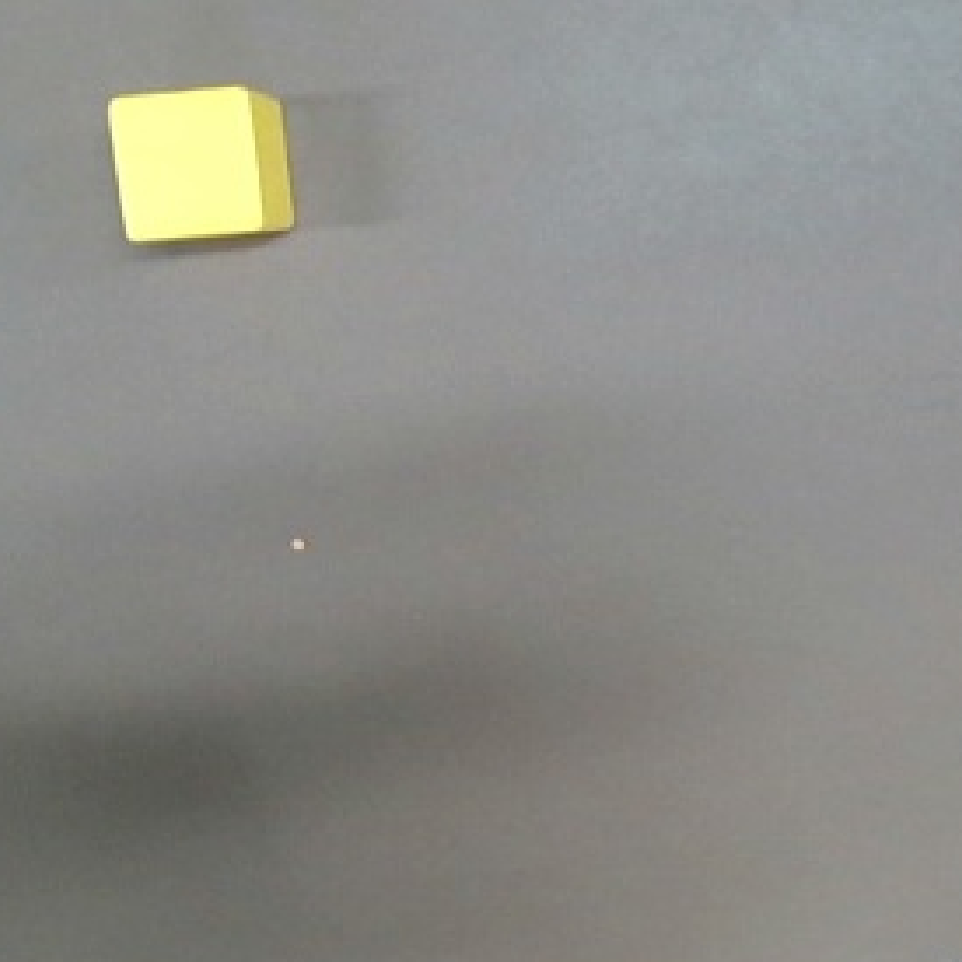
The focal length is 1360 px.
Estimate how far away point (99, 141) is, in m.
0.521
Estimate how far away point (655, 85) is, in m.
0.516
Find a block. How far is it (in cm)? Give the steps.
Pixel: (201, 166)
Edges: (116, 173), (286, 157)
Apparent size = sqrt((286 - 116)^2 + (173 - 157)^2) = 171 px
True size ≈ 6.0 cm
Depth = focal length * true size / apparent size = 1360 * 6.0 / 171 = 47.7 cm
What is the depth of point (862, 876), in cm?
58.2
